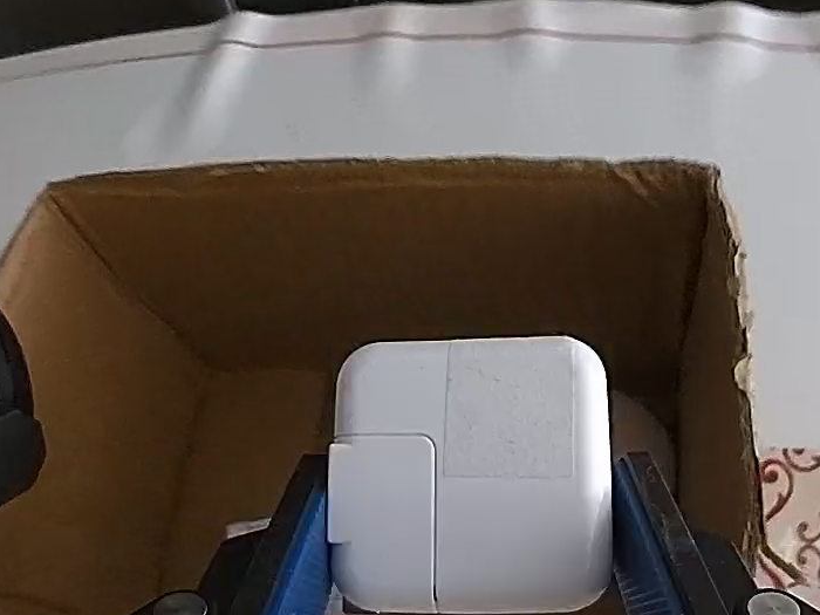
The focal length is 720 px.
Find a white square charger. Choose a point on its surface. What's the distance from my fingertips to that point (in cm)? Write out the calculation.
Where the fingertips would meet: at (480, 486), depth ≈ 12.9 cm
White square charger: at (470, 478), depth ≈ 10.5 cm
Ahead = object depth - fingertip depth = 10.5 - 12.9 = -2.4 cm
Right of the fingertips ≈ -0.2 cm
Down from the fingertips ≈ -0.8 cm
Distance = √(ahead² + right² + down²) = √((-2.4)² + (-0.2)² + (-0.8)²) = 2.5 cm
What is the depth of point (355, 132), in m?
0.430
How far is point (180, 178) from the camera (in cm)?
21.9
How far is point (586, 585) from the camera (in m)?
0.100
